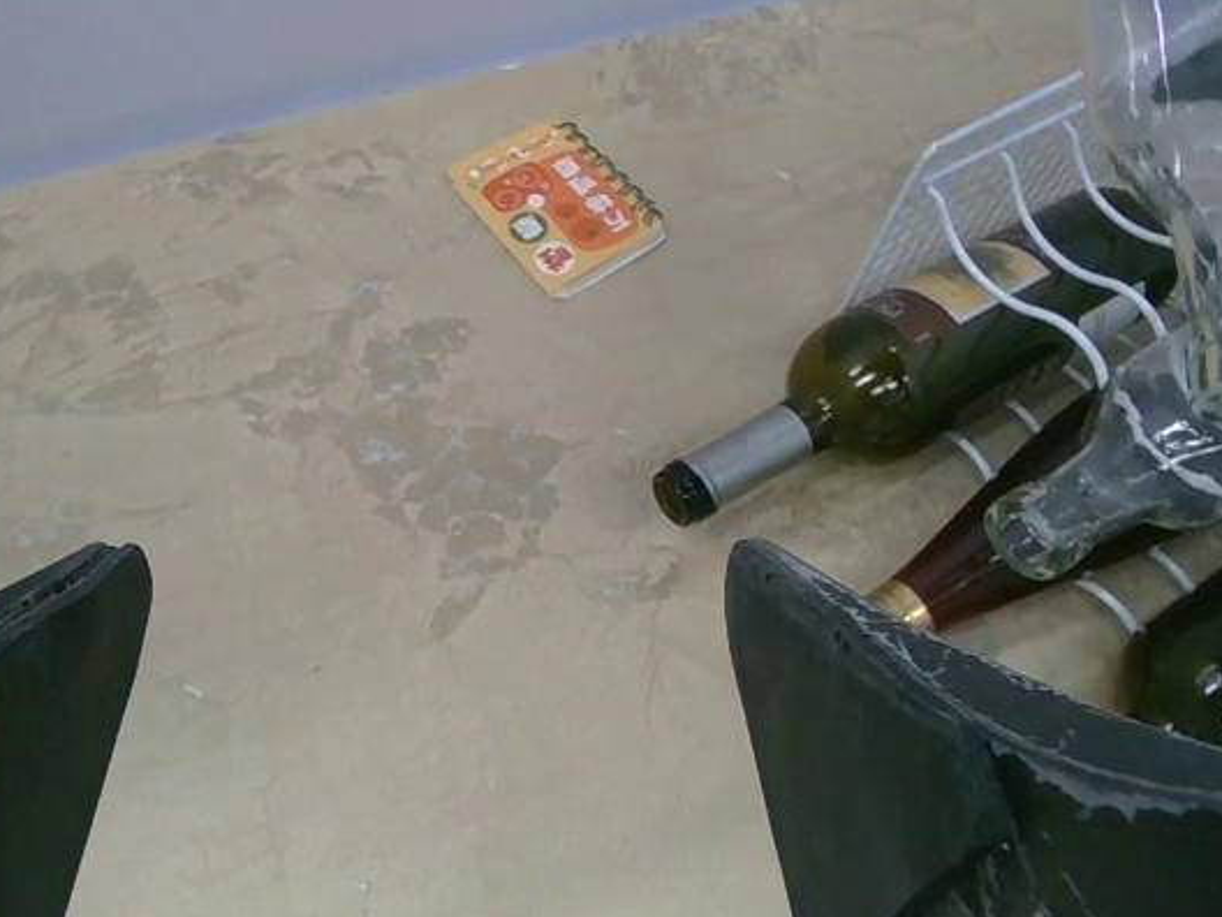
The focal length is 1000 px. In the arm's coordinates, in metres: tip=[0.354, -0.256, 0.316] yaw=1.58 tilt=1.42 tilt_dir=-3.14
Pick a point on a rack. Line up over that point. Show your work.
Rack: pixel (1024, 156)
Spot straight below the gripper: (451, 871)
Gap right in the picture ≈ 0.257 m
Gap up in the picture ≈ 0.278 m
Picture right, in the arm's axes = (cos(yaw), sin(yaw)) = (cos(1.58), sin(1.58)) = (-0.009, 1.000)
Picture up, in the arm's axes = (-sin(yaw), cos(yaw)) = (-1.000, -0.009)
Move = gap right × picture right + gap up × picture up = 0.257 × (-0.009, 1.000) + 0.278 × (-1.000, -0.009) = (-0.280, 0.254) m
Target = tip + move = (0.354, -0.256) + (-0.280, 0.254) = (0.074, -0.002) m
Length of the move = √((-0.280)² + 0.254²) = 0.378 m
Lined up already (within 0.02 m)? 0.378 ≥ 0.02, so no
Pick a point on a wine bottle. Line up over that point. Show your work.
Wine bottle: pixel (929, 350)
Spot straight below the gripper: (451, 871)
Gap right in the picture ≈ 0.208 m
Gap up in the picture ≈ 0.196 m
Picture right, in the arm's axes = (cos(yaw), sin(yaw)) = (cos(1.58), sin(1.58)) = (-0.009, 1.000)
Picture up, in the arm's axes = (-sin(yaw), cos(yaw)) = (-1.000, -0.009)
Move = gap right × picture right + gap up × picture up = 0.208 × (-0.009, 1.000) + 0.196 × (-1.000, -0.009) = (-0.198, 0.206) m
Target = tip + move = (0.354, -0.256) + (-0.198, 0.206) = (0.156, -0.050) m
Length of the move = √((-0.198)² + 0.206²) = 0.286 m
Lined up already (within 0.02 m)? 0.286 ≥ 0.02, so no
